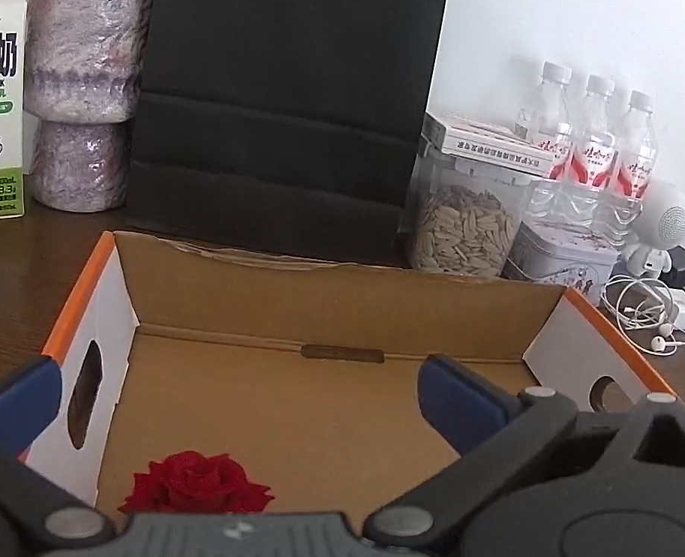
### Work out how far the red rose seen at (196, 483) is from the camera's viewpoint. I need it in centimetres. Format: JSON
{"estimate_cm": 21.7}

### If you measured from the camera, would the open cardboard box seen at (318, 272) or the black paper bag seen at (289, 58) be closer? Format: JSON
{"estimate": "open cardboard box"}

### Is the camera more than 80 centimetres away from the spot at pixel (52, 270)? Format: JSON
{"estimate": false}

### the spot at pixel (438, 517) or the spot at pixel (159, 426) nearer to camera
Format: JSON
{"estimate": "spot at pixel (438, 517)"}

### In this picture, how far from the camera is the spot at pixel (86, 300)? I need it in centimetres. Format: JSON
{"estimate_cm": 25.5}

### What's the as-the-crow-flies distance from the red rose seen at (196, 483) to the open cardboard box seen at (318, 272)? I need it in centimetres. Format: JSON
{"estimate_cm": 17.1}

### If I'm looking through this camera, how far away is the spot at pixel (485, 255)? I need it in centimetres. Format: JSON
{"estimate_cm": 54.1}

